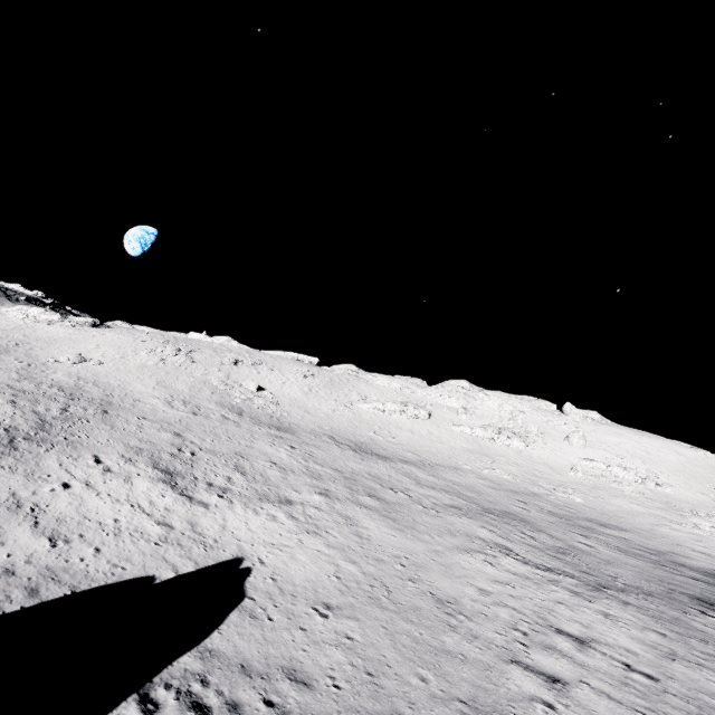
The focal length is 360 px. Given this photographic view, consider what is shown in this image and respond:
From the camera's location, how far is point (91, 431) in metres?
25.3

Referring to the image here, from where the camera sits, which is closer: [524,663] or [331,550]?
[524,663]

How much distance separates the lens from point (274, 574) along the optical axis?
15.5 meters

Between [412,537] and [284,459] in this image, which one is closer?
[412,537]

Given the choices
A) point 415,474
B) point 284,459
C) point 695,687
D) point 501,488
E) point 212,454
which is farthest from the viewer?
point 501,488

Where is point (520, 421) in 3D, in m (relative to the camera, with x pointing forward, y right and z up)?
(61.72, 28.06, -11.09)

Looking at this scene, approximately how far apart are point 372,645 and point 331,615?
1989mm

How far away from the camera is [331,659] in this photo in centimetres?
1116

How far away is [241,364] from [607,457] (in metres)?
59.0

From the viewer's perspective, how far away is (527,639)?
1321cm

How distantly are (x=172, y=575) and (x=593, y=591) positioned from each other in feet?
64.1

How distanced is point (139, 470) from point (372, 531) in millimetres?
14775

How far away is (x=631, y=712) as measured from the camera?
10258 mm

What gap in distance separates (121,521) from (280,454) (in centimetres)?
1539

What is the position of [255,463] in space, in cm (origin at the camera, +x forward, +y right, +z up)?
(2808, -803, -829)

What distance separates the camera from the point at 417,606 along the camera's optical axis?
576 inches

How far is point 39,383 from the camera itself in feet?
110

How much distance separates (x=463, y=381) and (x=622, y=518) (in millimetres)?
42110

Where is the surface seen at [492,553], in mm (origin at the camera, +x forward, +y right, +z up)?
(20625, 7767, -11312)

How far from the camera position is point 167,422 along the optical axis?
3183 centimetres

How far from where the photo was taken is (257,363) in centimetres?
6216

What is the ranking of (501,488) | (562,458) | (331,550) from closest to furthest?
(331,550)
(501,488)
(562,458)

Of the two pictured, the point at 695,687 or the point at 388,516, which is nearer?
the point at 695,687
